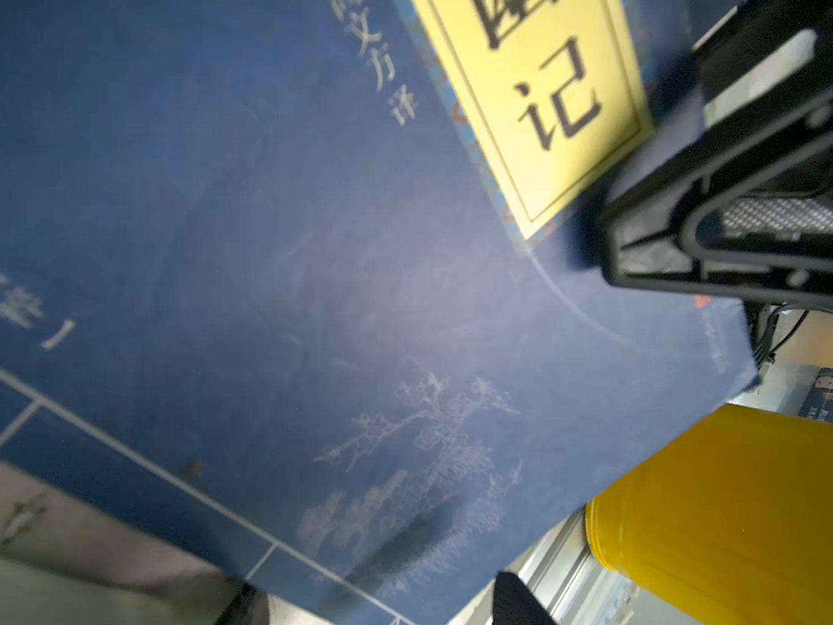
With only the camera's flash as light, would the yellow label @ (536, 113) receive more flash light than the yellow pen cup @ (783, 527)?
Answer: yes
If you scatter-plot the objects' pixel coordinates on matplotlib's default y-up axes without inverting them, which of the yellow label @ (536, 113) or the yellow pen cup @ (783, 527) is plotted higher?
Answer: the yellow pen cup
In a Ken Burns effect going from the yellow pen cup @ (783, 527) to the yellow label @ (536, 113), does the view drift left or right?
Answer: left
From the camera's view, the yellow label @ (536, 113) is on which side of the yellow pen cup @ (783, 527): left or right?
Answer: left
